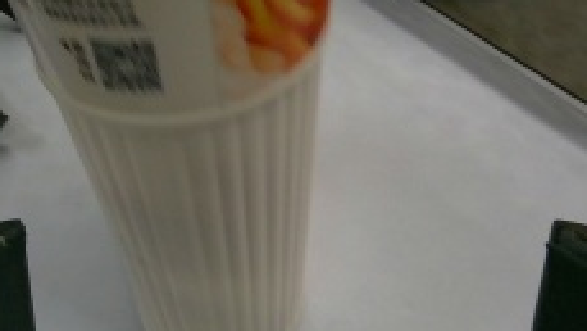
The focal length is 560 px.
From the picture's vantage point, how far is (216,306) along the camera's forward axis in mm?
146

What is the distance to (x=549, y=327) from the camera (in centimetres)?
8.9

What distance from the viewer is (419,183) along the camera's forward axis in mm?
224

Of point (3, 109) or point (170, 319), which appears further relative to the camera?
point (3, 109)

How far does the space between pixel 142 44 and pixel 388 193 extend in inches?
5.86

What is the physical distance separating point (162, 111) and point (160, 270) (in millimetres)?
53

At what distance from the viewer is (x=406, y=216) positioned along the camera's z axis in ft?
0.700

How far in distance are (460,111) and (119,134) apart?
181mm

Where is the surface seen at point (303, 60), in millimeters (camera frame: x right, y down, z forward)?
(2, -19, 106)

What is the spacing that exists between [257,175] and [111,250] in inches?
4.21

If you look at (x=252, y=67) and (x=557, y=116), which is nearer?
(x=252, y=67)

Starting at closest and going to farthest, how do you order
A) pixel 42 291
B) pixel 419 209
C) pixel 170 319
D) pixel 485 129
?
1. pixel 170 319
2. pixel 42 291
3. pixel 419 209
4. pixel 485 129

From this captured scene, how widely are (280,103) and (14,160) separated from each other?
168 millimetres

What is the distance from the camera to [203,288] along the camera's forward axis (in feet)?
0.459

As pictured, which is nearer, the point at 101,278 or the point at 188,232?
the point at 188,232

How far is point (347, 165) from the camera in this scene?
229 millimetres

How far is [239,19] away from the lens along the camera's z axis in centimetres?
8.9

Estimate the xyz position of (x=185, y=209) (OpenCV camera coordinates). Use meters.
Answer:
(-0.023, 0.009, 0.118)

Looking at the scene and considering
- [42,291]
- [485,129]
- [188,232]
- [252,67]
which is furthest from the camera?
[485,129]

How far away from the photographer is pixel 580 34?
0.774 ft

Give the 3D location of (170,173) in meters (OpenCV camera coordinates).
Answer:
(-0.025, 0.002, 0.109)

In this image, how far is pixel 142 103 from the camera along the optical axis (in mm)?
96

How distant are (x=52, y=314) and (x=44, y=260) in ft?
0.076
